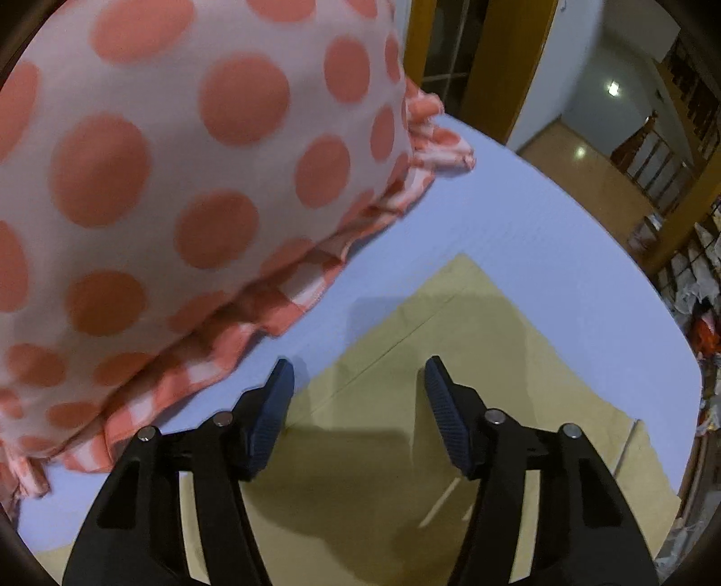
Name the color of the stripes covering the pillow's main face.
It has orange polka dots, not stripes.

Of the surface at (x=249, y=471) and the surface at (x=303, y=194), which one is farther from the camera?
the surface at (x=303, y=194)

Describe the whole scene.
A dark two-fingered gripper reaches over a pale blue surface where a tan or olive cloth is spread out. A white pillow with orange polka dots and a ruffled edge fills the upper left. In the background on the right, there is a brown floor and a staircase-like railing.

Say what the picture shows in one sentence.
A gripper is held above a tan cloth on a pale blue surface, next to a polka-dotted pillow with a ruffled edge.

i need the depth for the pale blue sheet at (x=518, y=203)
189 millimetres

